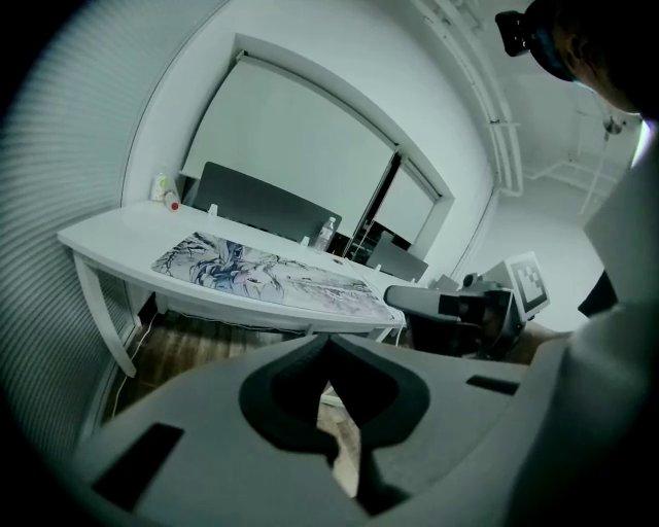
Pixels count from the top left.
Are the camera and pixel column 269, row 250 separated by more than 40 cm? yep
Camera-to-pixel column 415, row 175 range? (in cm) 128.3 cm
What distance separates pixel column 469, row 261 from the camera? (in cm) 204.0 cm
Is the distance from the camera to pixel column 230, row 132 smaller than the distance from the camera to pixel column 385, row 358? nope
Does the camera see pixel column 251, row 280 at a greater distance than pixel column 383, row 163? nope
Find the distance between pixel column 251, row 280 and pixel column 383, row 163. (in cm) 123.6 cm
